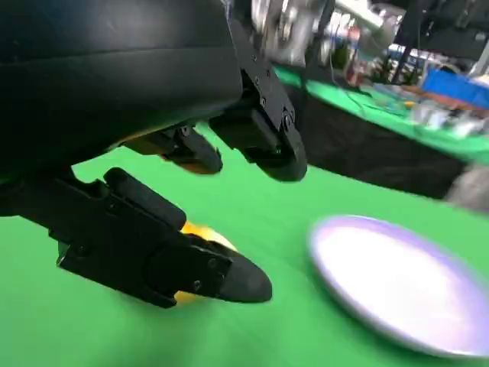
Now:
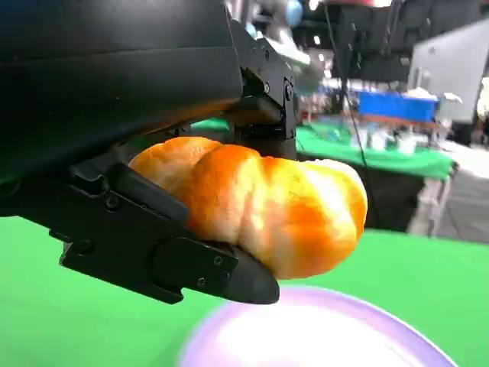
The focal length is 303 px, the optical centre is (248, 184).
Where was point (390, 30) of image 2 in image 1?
[474, 1]
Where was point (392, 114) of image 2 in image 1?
[455, 96]
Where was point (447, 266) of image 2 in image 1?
[476, 230]
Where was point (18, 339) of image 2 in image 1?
[199, 206]
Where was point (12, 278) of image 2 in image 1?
[174, 170]
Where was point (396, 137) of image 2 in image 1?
[454, 119]
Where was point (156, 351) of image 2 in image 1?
[283, 230]
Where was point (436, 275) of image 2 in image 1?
[467, 233]
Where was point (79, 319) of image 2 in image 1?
[229, 204]
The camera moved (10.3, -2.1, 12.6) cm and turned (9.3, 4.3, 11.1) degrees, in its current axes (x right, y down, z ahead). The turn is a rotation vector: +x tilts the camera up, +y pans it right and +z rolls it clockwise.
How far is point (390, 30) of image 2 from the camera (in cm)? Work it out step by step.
Match in image 1: (474, 1)
Lens distortion: small
Corrected for the turn = (474, 1) rotated by (-9.3, -4.3, -11.1) degrees = (394, 37)
Parallax in y = 37 - 30 = 7 px, too small to triangulate
Depth by eye ≈ 302.3 cm
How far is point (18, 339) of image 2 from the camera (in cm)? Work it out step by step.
Match in image 1: (199, 206)
Lens distortion: small
Corrected for the turn = (199, 206) rotated by (-9.3, -4.3, -11.1) degrees = (184, 269)
Parallax in x = 184 - 18 = 166 px
Pixels from centre = 184 - 248 = -64 px
Depth = (focal length · move right - pixels from centre · move ahead) / parallax = (303 · 10.3 - (-64) · 12.6) / 166 = (3120.9 - (-806.4)) / 166 = 3927.3 / 166 = 23.7 cm
